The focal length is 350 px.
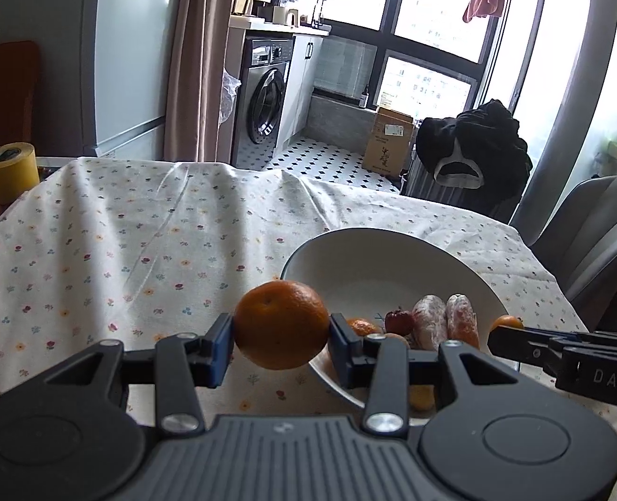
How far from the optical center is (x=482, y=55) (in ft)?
6.90

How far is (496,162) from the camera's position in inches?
41.16

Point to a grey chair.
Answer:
[592, 225]

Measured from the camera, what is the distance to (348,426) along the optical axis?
0.197 ft

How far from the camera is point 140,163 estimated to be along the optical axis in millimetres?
426

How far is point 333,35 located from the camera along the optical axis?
94.57 inches

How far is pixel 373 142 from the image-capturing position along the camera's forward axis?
239.0 centimetres

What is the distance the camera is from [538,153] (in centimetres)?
123.2

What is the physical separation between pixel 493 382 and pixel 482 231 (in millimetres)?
462

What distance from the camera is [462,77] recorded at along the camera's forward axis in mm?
2285

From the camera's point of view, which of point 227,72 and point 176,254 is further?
point 227,72

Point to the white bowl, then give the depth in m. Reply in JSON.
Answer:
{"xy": [381, 249], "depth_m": 0.331}

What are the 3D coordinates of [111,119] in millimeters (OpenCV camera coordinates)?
(-531, -357, 794)

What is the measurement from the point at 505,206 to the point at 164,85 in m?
1.28

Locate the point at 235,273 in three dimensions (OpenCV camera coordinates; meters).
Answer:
(-0.062, 0.020, 0.294)

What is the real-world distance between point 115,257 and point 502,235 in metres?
0.53

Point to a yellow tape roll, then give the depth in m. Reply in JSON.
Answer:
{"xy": [9, 173], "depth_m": 0.283}

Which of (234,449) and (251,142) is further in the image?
(251,142)

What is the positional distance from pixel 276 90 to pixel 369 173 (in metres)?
0.93

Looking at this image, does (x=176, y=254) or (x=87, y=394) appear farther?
(x=176, y=254)
